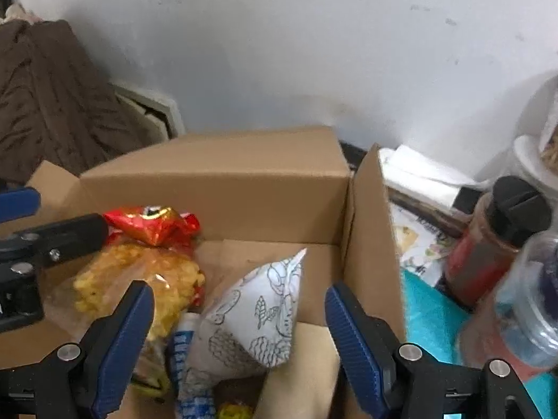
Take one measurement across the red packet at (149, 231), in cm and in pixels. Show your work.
Physical span ≈ 3.1 cm
Edges: (147, 246), (153, 206)
Span in the image = √((153 − 147)² + (246 − 206)²) = 40 px
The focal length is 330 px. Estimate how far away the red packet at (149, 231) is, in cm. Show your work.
Depth = focal length × physical span ÷ span in the image = 330 × 3.1 ÷ 40 = 25.6 cm
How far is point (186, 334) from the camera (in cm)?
21.5
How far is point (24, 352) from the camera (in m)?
0.190
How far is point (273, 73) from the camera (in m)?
0.463
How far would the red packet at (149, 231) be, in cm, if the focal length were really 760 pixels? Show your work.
Depth = focal length × physical span ÷ span in the image = 760 × 3.1 ÷ 40 = 58.9 cm
